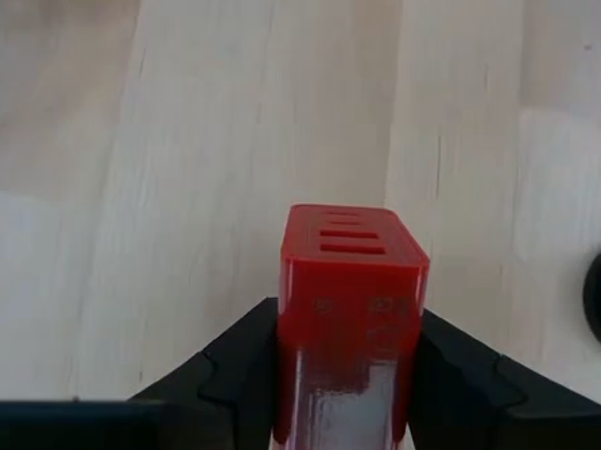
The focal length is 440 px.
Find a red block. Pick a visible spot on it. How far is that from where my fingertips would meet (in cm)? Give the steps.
Where the fingertips would meet: at (334, 317), depth ≈ 11.0 cm
Red block: at (353, 259), depth ≈ 7.7 cm
Forward = object depth - fingertip depth = 7.7 - 11.0 = -3.3 cm
Right of the fingertips ≈ 0.0 cm
Down from the fingertips ≈ -1.6 cm
Distance = √(forward² + right² + down²) = √((-3.3)² + 0.0² + (-1.6)²) = 3.7 cm
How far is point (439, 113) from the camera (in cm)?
15.5
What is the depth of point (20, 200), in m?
0.139
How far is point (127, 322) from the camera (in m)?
0.137
